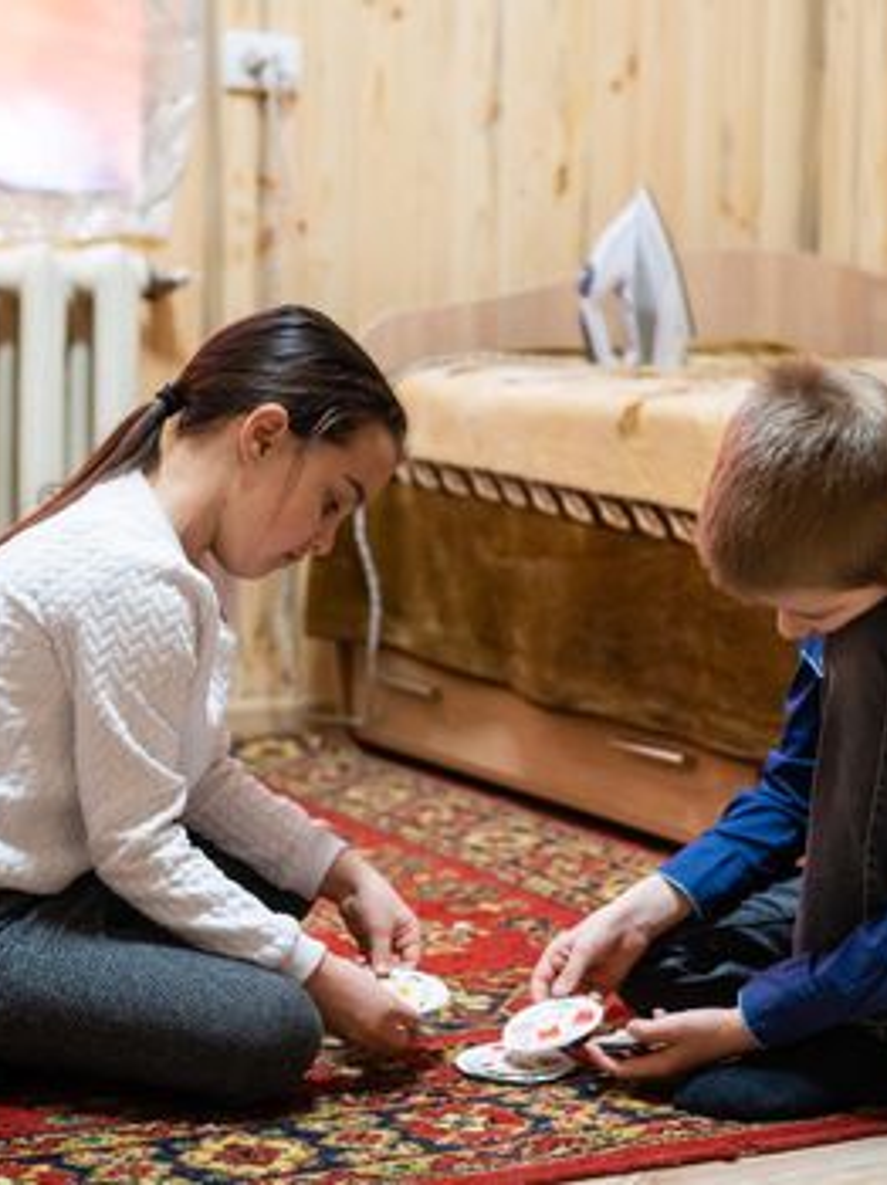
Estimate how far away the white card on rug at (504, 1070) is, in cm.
163.3
